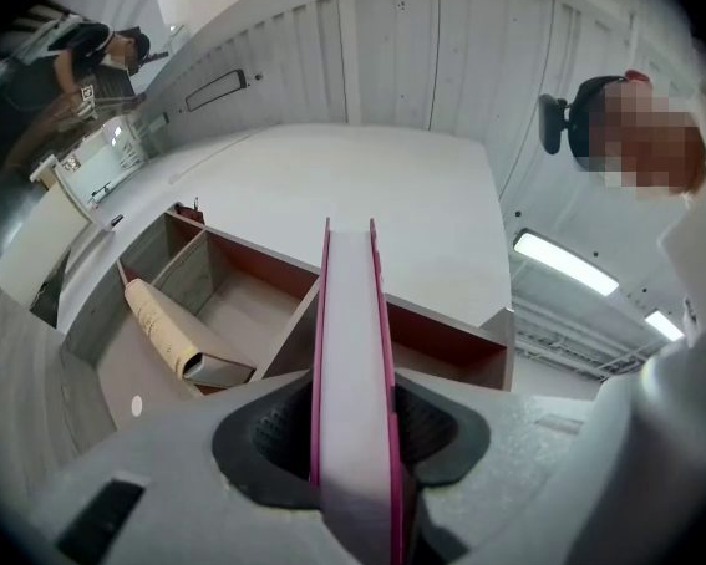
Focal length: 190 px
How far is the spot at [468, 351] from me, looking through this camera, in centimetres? approximately 23.0 centimetres
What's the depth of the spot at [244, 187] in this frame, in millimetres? approximately 714 millimetres
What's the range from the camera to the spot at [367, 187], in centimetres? approximately 63.7 centimetres
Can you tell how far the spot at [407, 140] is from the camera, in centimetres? approximately 99.5 centimetres
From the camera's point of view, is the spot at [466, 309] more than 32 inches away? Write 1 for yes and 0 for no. 0
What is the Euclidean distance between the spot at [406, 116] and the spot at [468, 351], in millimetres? approximately 1726 millimetres
